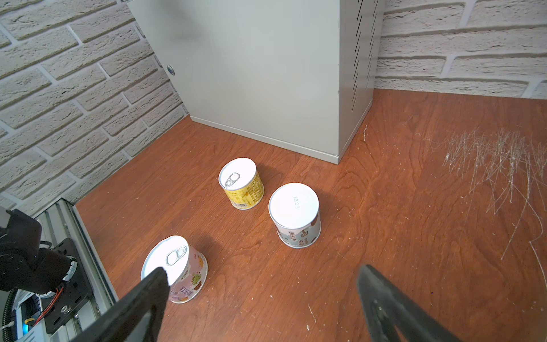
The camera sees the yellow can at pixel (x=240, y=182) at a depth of 35cm.
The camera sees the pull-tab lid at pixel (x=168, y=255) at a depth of 29cm.
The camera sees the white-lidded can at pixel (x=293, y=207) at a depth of 29cm.
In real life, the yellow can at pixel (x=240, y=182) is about 10cm long.
